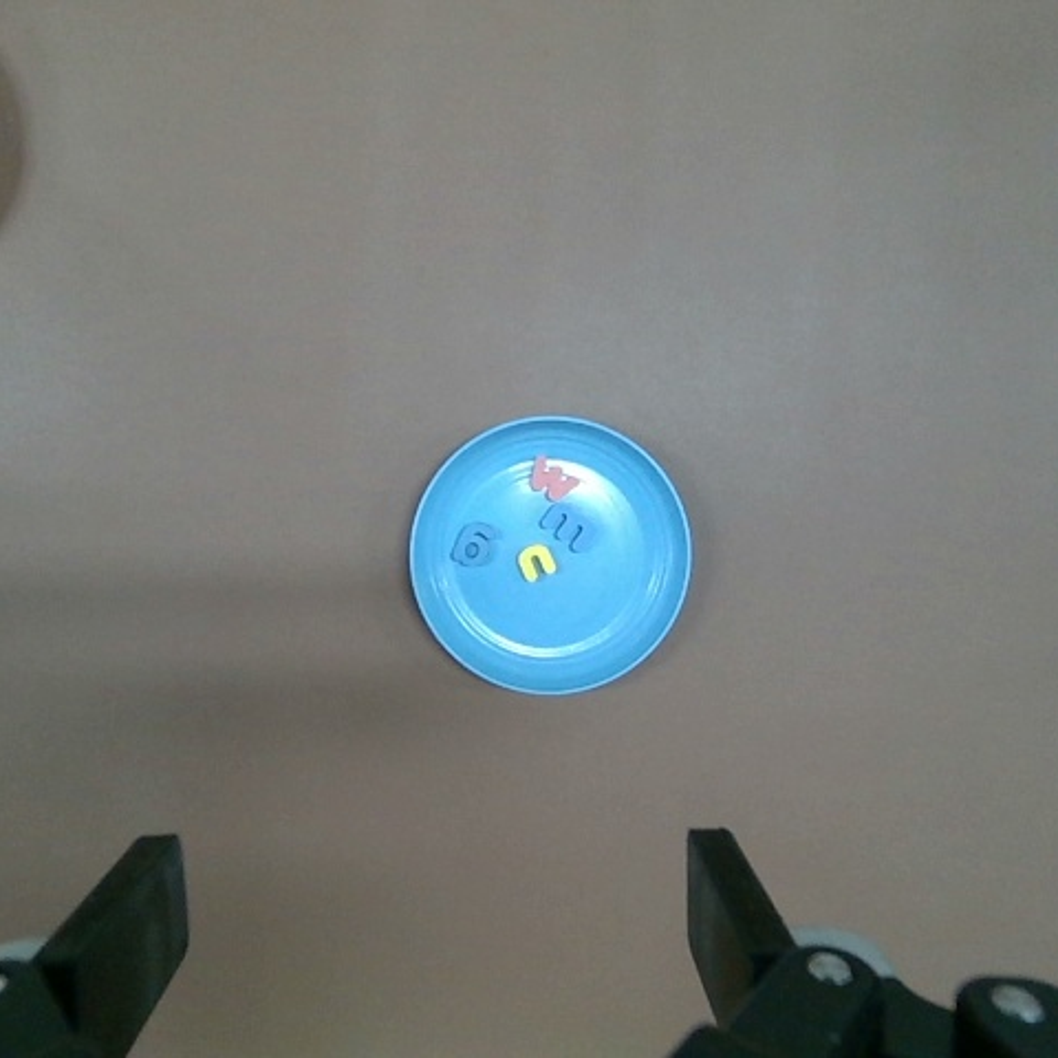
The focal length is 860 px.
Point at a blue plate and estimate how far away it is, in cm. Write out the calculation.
Position in the image: (549, 530)
Endpoints: (411, 555), (691, 555)
Size in the image = 691 − 411 = 280 px
Actual size ≈ 19.7 cm
Depth = focal length × actual size ÷ size in the image = 860 × 19.7 ÷ 280 = 60.5 cm
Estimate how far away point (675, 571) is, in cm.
60.2
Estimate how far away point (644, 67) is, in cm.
59.0
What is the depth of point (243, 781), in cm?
64.3
